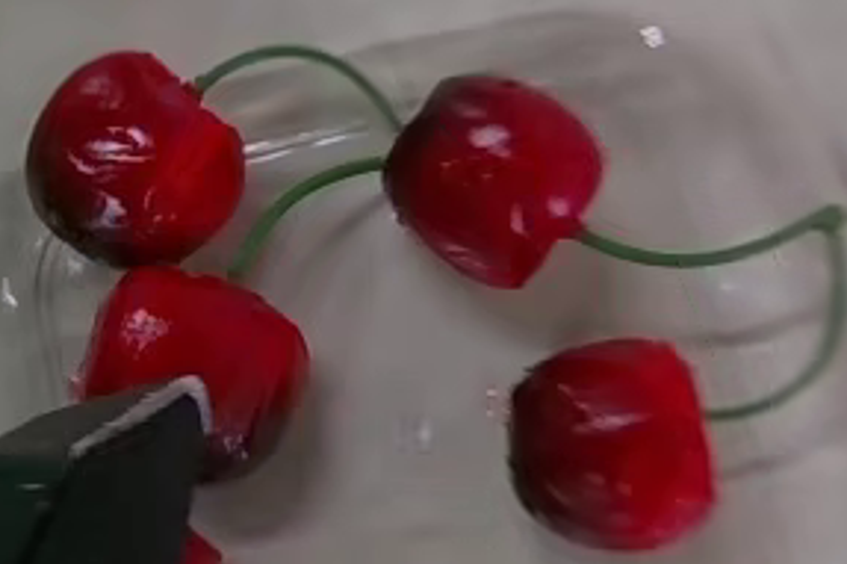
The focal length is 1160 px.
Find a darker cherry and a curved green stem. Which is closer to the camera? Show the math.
Darker cherry: pixel (609, 459), depth ~ 16.2 cm
Curved green stem: pixel (804, 379), depth ~ 18.3 cm
Depths: 16.2 < 18.3
Closer to the camera: darker cherry
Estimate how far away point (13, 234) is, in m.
0.18
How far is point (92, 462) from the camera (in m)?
0.08
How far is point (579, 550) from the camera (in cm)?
18.0
